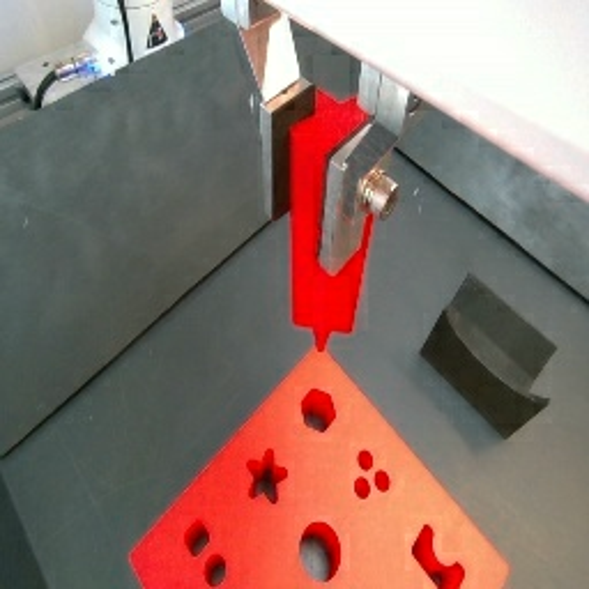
Prompt: Compute the depth of the spot at pixel 201,357 in camera coordinates.
Response: About 43.4cm.

Prompt: Compute the depth of the block near 311,495 in camera coordinates.
Response: About 32.5cm.

Prompt: Compute the depth of the bare counter near 139,300 in camera coordinates.
Response: About 43.0cm.

Prompt: Compute the depth of the spot at pixel 70,318 in camera coordinates.
Response: About 38.7cm.

Prompt: Compute the depth of the spot at pixel 270,422 in camera coordinates.
Response: About 35.4cm.

Prompt: Compute the depth of the spot at pixel 373,362 in camera coordinates.
Response: About 44.7cm.

Prompt: So how far away from us is the spot at pixel 502,514 in this picture?
Response: Estimated at 37.5cm.

